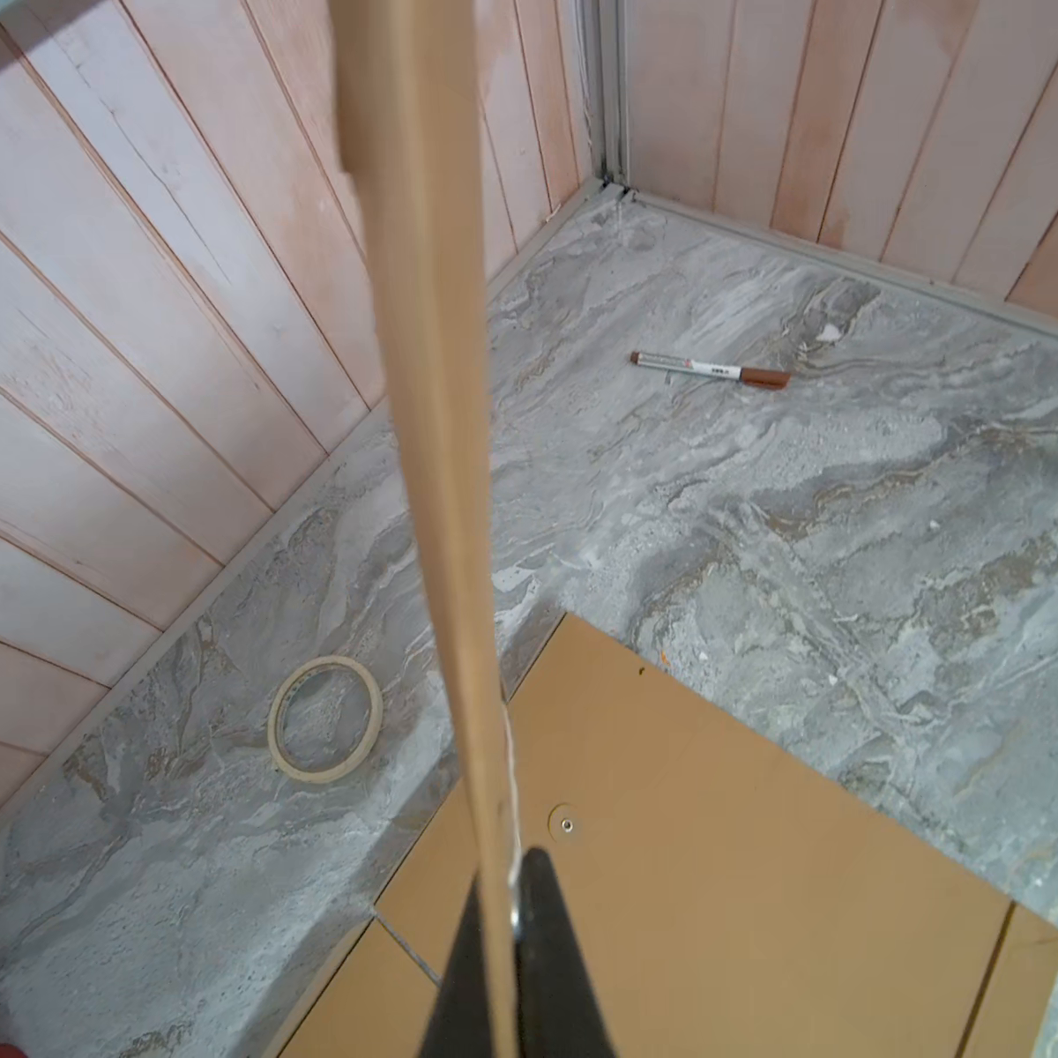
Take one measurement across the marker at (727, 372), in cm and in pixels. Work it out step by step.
Actual size ≈ 13.8 cm
Endpoints: (630, 360), (787, 381)
Size in the image = sqrt((787 - 630)^2 + (381 - 360)^2) = 158 px
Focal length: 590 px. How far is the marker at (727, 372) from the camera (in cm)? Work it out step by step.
Depth = focal length * actual size / size in the image = 590 * 13.8 / 158 = 51.5 cm
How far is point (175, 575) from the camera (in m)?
0.545
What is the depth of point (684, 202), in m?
0.701
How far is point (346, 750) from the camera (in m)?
0.450
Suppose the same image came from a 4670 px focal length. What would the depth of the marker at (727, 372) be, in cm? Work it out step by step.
Depth = focal length * actual size / size in the image = 4670 * 13.8 / 158 = 407.9 cm
